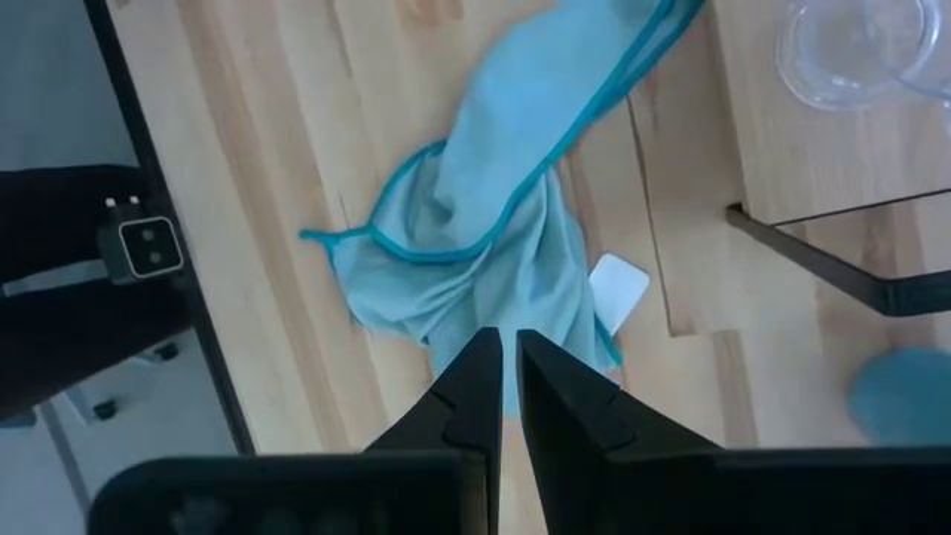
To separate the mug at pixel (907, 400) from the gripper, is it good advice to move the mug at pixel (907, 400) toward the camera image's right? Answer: yes
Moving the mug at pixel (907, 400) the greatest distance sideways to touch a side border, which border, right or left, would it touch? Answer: left
